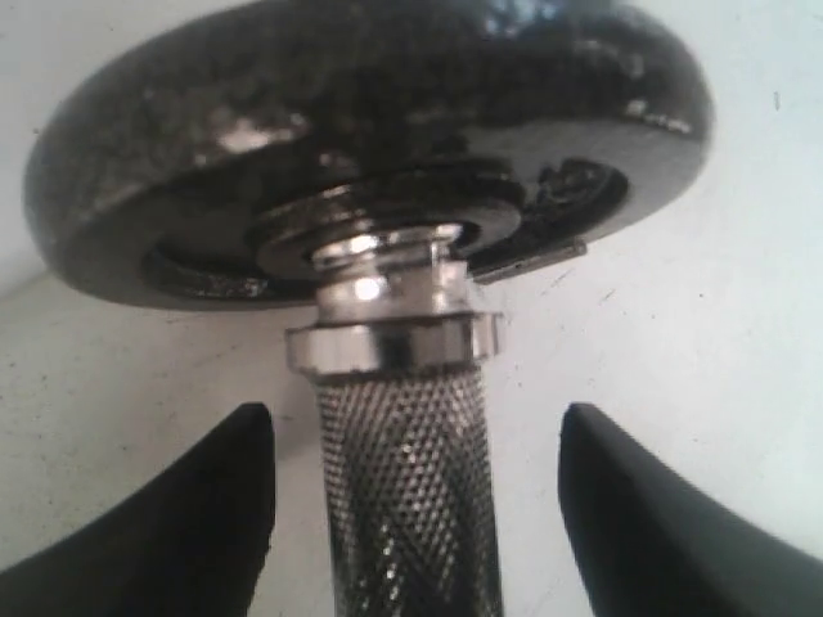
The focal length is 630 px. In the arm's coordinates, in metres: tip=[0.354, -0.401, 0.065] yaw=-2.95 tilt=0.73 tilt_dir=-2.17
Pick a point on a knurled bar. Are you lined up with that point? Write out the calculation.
Knurled bar: pixel (405, 487)
Spot straight below the gripper: (356, 436)
Offset right in the image ≈ -0.022 m (as if seen from straight overhead; perspective puts the point's pixel right of the landing spot)
Offset up in the image ≈ 0.000 m
Image right, in the arm's axes = (cos(yaw), sin(yaw)) = (cos(-2.95), sin(-2.95)) = (-0.982, -0.190)
Image up, in the arm's axes = (-sin(yaw), cos(yaw)) = (0.190, -0.982)
Move = offset right × image right + offset up × image up = -0.022 × (-0.982, -0.190) + 0.000 × (0.190, -0.982) = (0.022, 0.004) m
Target = tip + move = (0.354, -0.401) + (0.022, 0.004) = (0.376, -0.397) m
Distance to move = √(0.022² + 0.004²) = 0.022 m
Lined up (within 0.02 m)? 0.022 ≥ 0.02, so no
